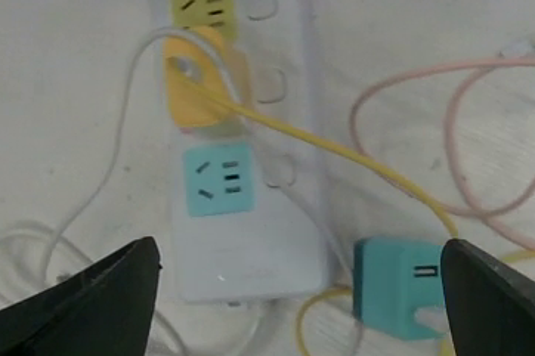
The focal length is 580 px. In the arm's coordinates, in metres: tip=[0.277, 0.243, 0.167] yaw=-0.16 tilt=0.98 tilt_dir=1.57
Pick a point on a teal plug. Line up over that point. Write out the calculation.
Teal plug: at (399, 284)
Going straight down, the gripper lands at: (365, 244)
Gap right in the image: about 0.018 m
Gap up in the image: about -0.017 m
Image right, in the arm's axes = (cos(yaw), sin(yaw)) = (cos(-0.16), sin(-0.16)) = (0.987, -0.159)
Image up, in the arm's axes = (-sin(yaw), cos(yaw)) = (0.159, 0.987)
Move = gap right * image right + gap up * image up = 0.018 * (0.987, -0.159) + (-0.017) * (0.159, 0.987) = (0.015, -0.020) m
Target = tip + move = (0.277, 0.243) + (0.015, -0.020) = (0.292, 0.223) m
Length of the move = sqrt(0.015^2 + (-0.020)^2) = 0.025 m
Lined up to begin with (within 0.02 m)? 0.025 >= 0.02, so no
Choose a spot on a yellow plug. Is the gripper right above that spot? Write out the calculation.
Yellow plug: at (192, 111)
Going straight down, the gripper lands at: (365, 244)
Gap right in the image: about -0.066 m
Gap up in the image: about 0.056 m
Image right, in the arm's axes = (cos(yaw), sin(yaw)) = (cos(-0.16), sin(-0.16)) = (0.987, -0.159)
Image up, in the arm's axes = (-sin(yaw), cos(yaw)) = (0.159, 0.987)
Move = gap right * image right + gap up * image up = -0.066 * (0.987, -0.159) + 0.056 * (0.159, 0.987) = (-0.056, 0.066) m
Target = tip + move = (0.277, 0.243) + (-0.056, 0.066) = (0.221, 0.309) m
Length of the move = sqrt((-0.056)^2 + 0.066^2) = 0.087 m
Lined up (within 0.02 m)? 0.087 >= 0.02, so no
